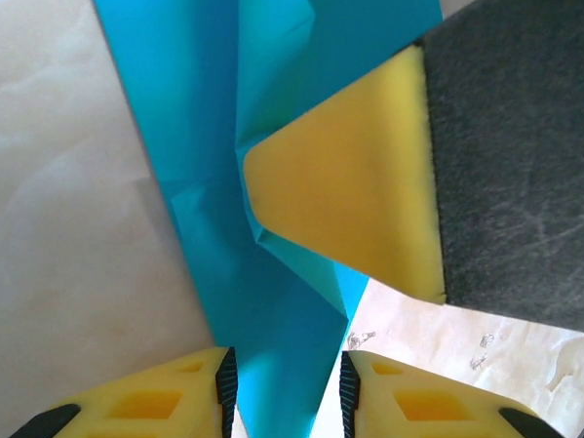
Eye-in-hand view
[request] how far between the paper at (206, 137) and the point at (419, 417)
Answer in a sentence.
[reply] The point at (419, 417) lies at a distance from the paper at (206, 137) of about 2.9 inches.
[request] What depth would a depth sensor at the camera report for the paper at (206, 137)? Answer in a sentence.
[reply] The paper at (206, 137) is at a depth of 3.5 inches.
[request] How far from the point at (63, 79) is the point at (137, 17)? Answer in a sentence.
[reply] The vector from the point at (137, 17) to the point at (63, 79) has a length of 0.8 inches.
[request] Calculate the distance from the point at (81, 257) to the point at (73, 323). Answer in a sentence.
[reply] The Euclidean distance from the point at (81, 257) to the point at (73, 323) measures 0.6 inches.
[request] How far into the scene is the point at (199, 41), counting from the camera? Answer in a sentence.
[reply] The point at (199, 41) has a depth from the camera of 3.3 inches.
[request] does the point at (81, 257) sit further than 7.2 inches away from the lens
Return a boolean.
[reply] False
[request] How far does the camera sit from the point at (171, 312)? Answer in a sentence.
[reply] The point at (171, 312) is at a depth of 3.5 inches.
